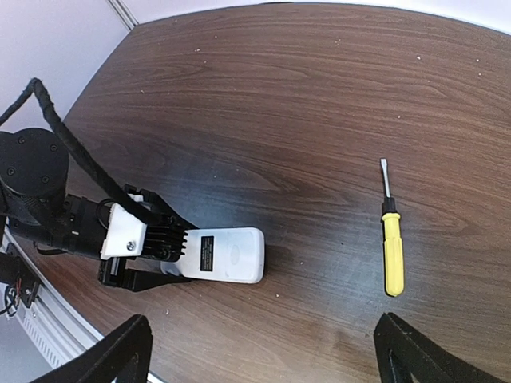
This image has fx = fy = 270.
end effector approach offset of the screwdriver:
5 inches
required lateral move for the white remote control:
left
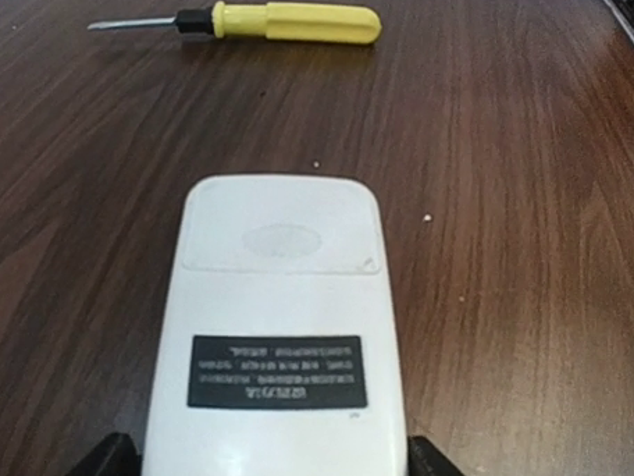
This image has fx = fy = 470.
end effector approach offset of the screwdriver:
7 inches
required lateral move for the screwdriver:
right
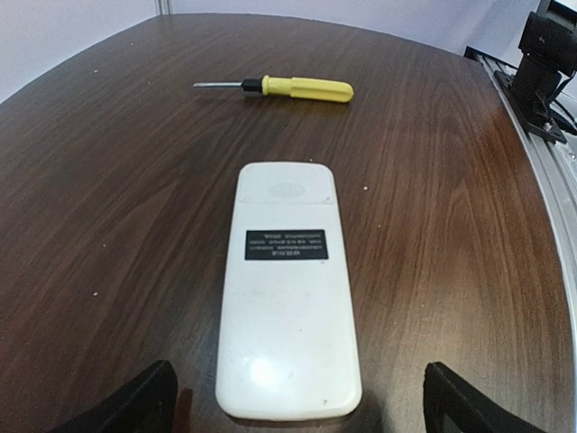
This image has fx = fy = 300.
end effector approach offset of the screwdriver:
8 inches
